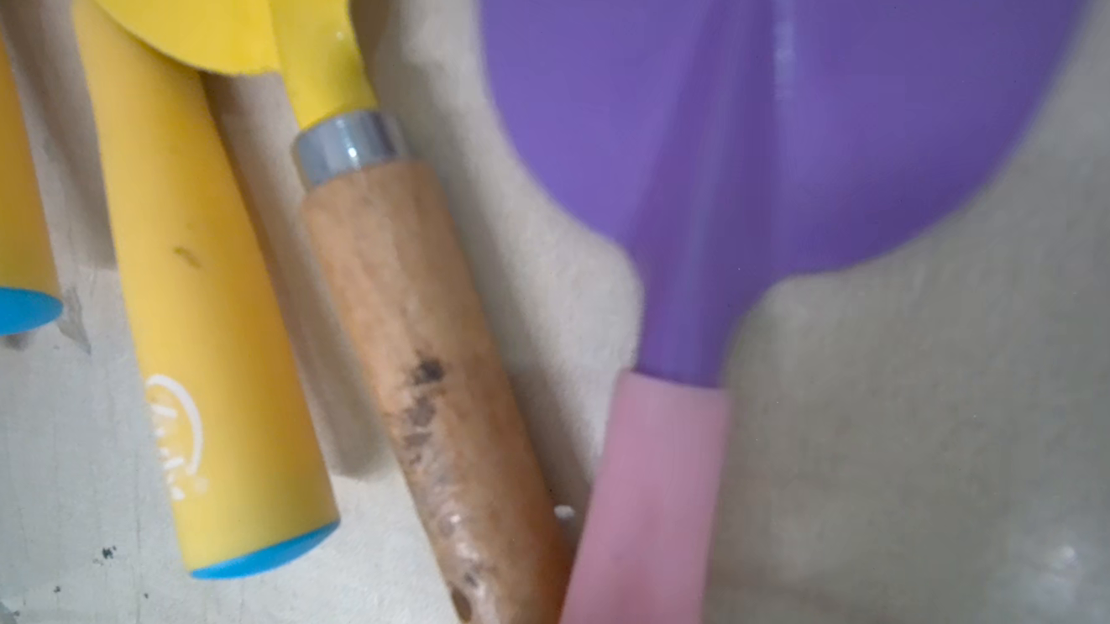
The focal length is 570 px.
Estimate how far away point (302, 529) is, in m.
0.10
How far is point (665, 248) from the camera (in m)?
0.09
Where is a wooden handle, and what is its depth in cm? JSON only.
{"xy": [377, 217], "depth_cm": 8.5}
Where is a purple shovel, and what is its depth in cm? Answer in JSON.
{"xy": [774, 64], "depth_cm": 7.4}
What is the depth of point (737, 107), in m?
0.08
